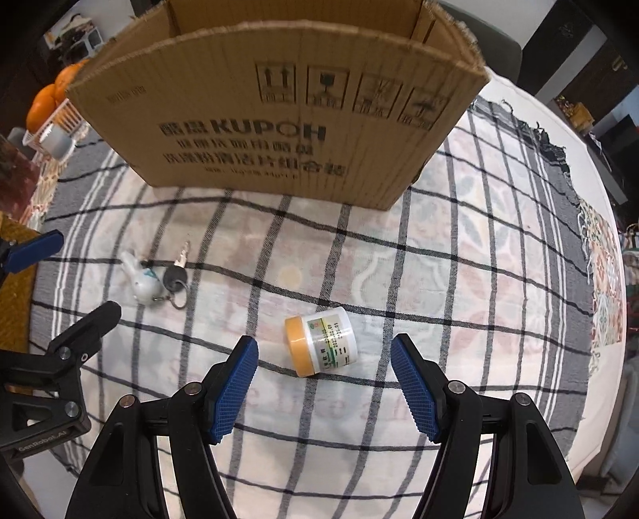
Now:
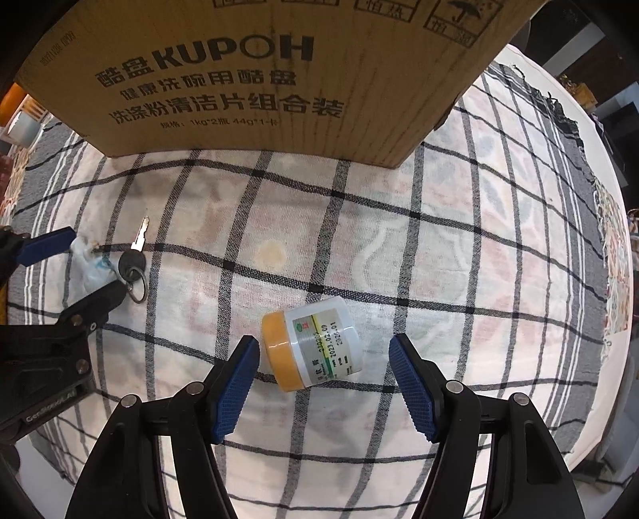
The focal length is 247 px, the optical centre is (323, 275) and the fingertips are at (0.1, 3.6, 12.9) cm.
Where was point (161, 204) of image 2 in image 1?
[201, 231]
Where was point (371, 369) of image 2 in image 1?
[365, 367]
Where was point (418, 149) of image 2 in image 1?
[405, 194]
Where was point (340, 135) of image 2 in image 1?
[343, 188]
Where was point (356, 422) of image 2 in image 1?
[353, 411]
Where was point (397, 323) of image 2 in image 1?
[386, 331]
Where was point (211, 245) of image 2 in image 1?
[243, 267]
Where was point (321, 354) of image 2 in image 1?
[327, 344]
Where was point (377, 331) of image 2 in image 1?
[370, 336]
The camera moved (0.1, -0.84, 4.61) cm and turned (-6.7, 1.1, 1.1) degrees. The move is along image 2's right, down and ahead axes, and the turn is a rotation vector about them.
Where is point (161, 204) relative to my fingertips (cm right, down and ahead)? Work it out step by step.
Match in image 1: (201, 231)
Lens distortion: too large to triangulate
Depth ≈ 13.4 cm
Right of the camera ≈ -10.8 cm
Down from the camera ≈ -4.7 cm
From the fingertips = (right, down, depth) − fingertips = (-10.8, -4.7, 13.4) − (0.1, 3.6, 12.9) = (-10.9, -8.3, 0.5) cm
Would the fingertips close on that exact spot? no
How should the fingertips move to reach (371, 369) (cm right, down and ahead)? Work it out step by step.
Match in image 1: (365, 367)
Lens distortion: small
Without the rotation = (365, 367) rotated by (6.7, -1.1, -1.1) degrees = (360, 334)
Parallax in y = 334 − 369 = -35 px
Pixels from centre = 334 − 275 = 59 px
Depth = (focal length × move down − pixels from centre × move ahead) ÷ parallax = (247 × (-0.84) − 59 × 4.61) ÷ (-35) = (-207.48 − 271.99) ÷ (-35) = -479.47 ÷ (-35) = 13.7 cm
Right of the camera ≈ 2.8 cm
Down from the camera ≈ 5.6 cm
From the fingertips = (right, down, depth) − fingertips = (2.8, 5.6, 13.7) − (0.1, 3.6, 12.9) = (2.7, 2.0, 0.8) cm
Would the fingertips close on that exact spot? no
